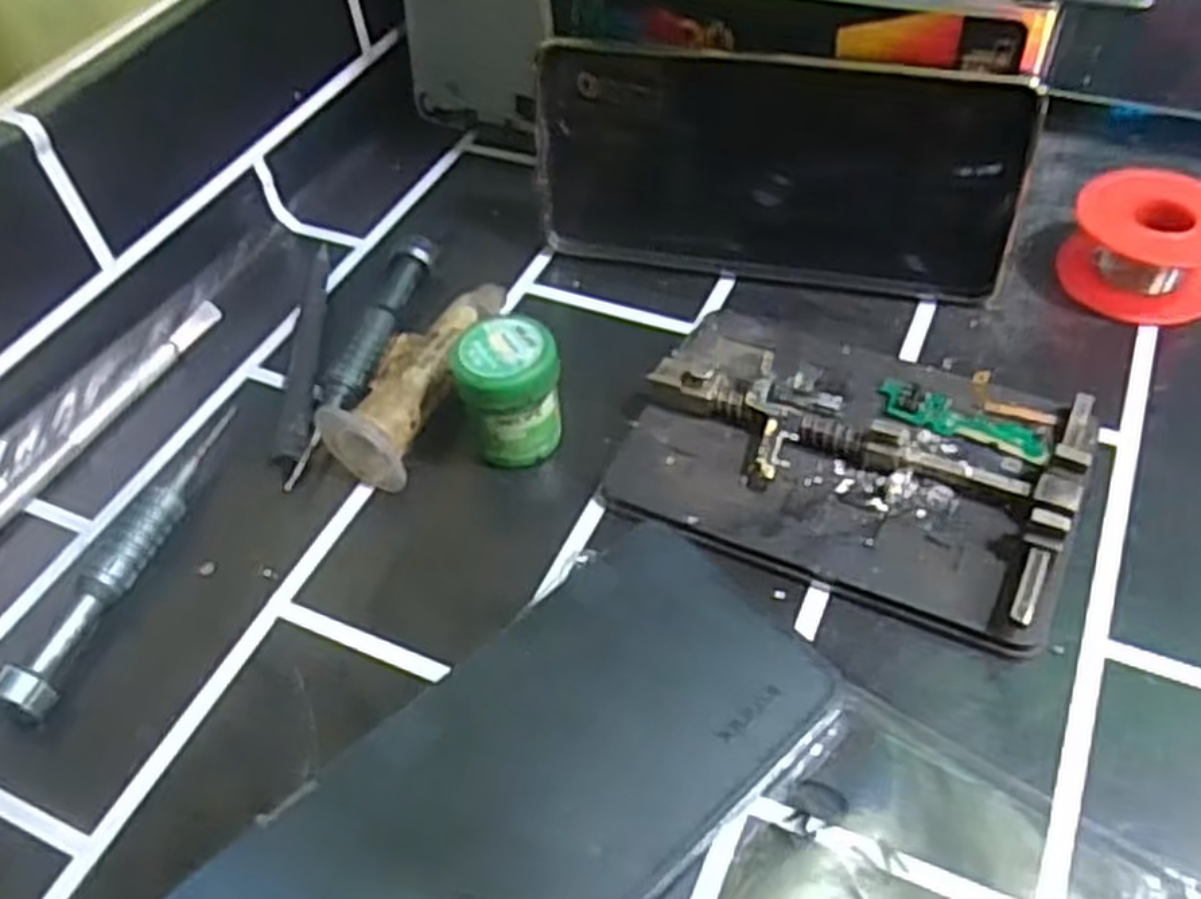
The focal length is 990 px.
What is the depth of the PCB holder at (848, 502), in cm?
29.6
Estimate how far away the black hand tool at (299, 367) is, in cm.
34.9
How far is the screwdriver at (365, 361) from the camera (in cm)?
34.0
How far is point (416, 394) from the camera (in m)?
0.32
